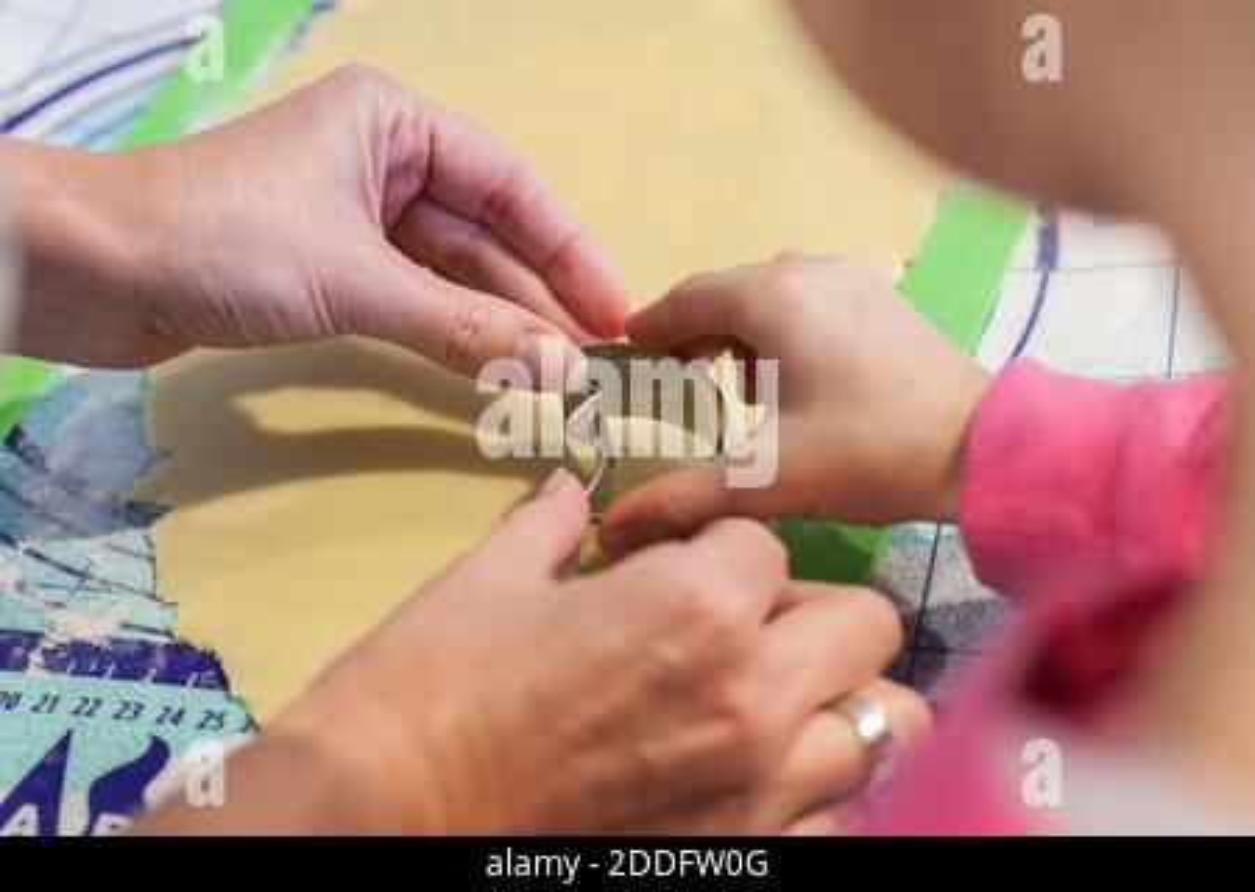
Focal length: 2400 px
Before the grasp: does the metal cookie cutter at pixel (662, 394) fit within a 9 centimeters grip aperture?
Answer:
yes
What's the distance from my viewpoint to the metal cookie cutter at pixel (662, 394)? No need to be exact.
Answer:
68 centimeters
